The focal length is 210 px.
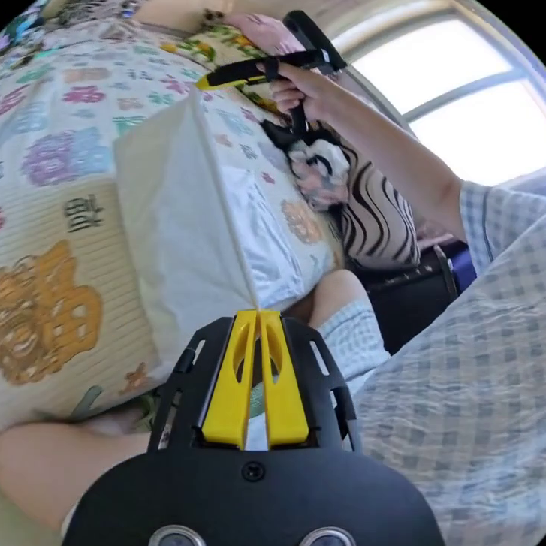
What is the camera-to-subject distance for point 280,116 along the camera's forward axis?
1112 mm

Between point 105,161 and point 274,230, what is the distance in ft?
1.379

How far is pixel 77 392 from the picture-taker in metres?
0.169

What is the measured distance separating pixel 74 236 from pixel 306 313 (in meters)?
0.603

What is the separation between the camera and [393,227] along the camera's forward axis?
2.405 ft

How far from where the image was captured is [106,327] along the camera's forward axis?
0.224 m

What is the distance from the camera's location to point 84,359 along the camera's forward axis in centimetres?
18.8

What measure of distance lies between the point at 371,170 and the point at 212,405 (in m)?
0.944

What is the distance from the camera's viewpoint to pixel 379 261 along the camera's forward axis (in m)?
0.751

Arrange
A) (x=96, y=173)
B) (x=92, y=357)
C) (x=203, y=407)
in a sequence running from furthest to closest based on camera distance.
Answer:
1. (x=96, y=173)
2. (x=92, y=357)
3. (x=203, y=407)

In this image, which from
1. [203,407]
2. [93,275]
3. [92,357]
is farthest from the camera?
[93,275]

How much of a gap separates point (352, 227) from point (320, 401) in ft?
2.675

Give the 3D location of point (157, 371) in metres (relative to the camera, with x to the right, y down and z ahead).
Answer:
(-0.171, 0.141, 0.258)

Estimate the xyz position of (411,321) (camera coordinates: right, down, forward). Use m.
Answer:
(0.542, 0.170, 0.708)

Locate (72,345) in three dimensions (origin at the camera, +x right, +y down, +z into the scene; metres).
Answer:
(-0.258, 0.082, 0.182)

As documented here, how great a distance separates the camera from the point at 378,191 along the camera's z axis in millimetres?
753

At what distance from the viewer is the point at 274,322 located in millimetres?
109

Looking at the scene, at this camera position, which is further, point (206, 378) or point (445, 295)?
point (445, 295)

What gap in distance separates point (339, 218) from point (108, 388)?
3.076ft

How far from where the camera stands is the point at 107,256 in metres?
0.259

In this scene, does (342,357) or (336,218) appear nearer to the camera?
(342,357)

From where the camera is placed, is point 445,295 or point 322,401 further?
point 445,295

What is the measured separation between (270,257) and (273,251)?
18mm
